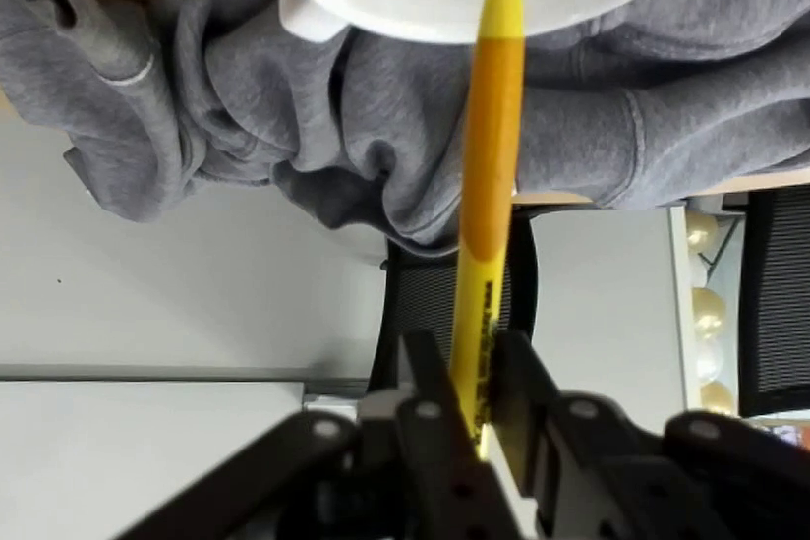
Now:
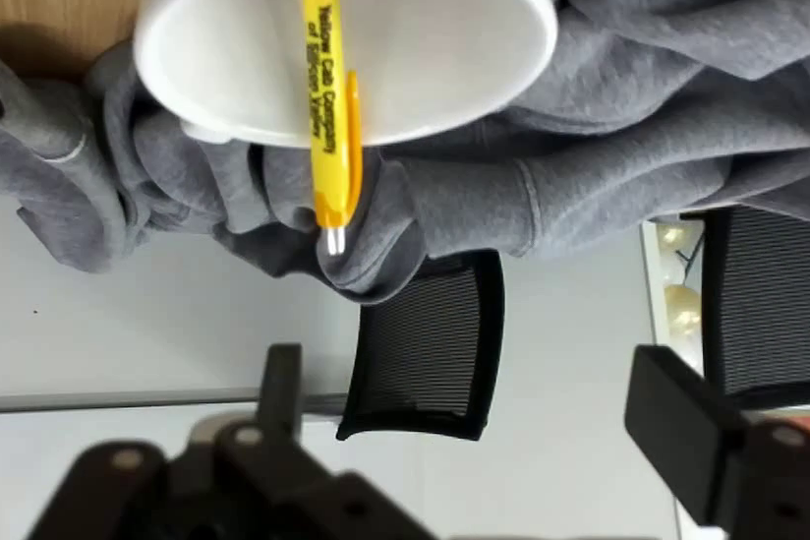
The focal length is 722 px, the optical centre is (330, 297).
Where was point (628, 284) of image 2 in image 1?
[655, 281]
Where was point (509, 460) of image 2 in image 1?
hidden
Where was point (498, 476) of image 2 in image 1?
hidden
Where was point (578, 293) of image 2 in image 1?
[604, 288]
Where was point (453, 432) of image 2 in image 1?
hidden
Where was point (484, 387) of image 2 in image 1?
hidden
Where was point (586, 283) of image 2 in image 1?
[612, 278]
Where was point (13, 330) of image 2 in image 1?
[36, 298]
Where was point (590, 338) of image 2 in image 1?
[614, 334]
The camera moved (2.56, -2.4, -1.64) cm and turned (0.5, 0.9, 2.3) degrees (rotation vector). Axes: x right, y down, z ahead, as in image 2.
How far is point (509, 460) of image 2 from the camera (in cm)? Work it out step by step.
In image 1: hidden, so can't triangulate
Estimated depth: about 167.0 cm
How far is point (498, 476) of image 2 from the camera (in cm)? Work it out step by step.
In image 1: hidden, so can't triangulate
Estimated depth: about 165.0 cm
